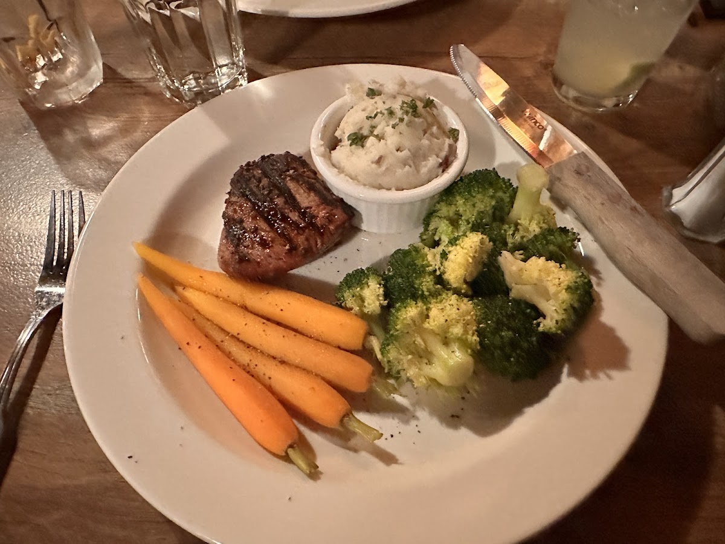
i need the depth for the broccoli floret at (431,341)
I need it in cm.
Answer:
Roughly 34.9 centimetres from the viewpoint.
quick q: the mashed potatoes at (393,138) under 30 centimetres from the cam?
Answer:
no
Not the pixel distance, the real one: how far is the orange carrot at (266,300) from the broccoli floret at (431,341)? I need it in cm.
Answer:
~8.5 centimetres
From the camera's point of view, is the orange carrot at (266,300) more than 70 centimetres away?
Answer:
no
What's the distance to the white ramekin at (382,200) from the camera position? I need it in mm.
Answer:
Close to 372 millimetres.
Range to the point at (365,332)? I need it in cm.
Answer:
35.9 centimetres from the camera.
